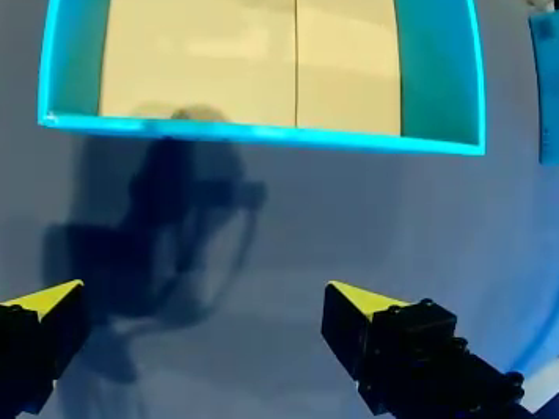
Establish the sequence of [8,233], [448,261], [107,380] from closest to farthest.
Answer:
1. [8,233]
2. [107,380]
3. [448,261]

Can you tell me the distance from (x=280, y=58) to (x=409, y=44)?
17.1cm

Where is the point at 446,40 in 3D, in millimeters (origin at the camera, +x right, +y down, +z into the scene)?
(192, -169, 293)

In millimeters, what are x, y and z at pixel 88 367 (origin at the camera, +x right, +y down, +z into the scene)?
(-232, 220, 347)

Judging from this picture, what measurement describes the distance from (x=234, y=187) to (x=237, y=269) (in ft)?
0.31

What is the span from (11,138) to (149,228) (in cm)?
19.0

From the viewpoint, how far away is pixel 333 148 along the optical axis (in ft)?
1.24

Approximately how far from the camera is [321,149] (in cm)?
37.4

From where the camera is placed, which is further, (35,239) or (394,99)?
(394,99)

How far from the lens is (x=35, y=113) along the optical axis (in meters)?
0.27

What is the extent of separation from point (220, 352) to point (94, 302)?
16.6cm

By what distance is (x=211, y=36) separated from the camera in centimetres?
31.0

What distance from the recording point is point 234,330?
0.39 metres

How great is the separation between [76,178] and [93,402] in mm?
322

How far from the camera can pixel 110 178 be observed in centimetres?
31.4

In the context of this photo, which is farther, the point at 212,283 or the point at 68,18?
the point at 212,283

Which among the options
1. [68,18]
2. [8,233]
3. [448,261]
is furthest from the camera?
[448,261]

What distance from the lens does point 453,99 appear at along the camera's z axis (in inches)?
11.85

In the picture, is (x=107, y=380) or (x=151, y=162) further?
(x=107, y=380)

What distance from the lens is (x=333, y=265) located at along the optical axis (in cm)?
40.8

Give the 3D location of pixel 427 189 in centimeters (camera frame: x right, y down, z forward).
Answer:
(20.9, -2.1, 43.2)

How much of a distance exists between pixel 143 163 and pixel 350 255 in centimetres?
27.0

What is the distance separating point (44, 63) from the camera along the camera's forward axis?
157 millimetres
